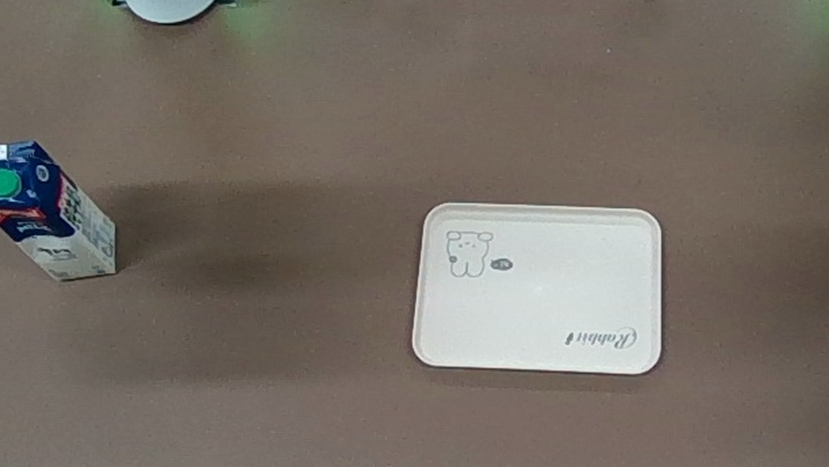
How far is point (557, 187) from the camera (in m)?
1.182
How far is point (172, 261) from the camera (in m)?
1.155
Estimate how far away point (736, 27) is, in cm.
126.9
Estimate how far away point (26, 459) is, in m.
1.070
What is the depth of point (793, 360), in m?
1.092
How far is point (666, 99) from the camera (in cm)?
122.5
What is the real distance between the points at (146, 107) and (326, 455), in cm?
56.1
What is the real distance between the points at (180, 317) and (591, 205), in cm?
54.4
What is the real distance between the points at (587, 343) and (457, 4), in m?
0.536
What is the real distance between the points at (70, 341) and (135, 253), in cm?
13.5
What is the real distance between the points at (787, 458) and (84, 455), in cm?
83.9
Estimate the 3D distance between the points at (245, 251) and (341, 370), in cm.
21.1
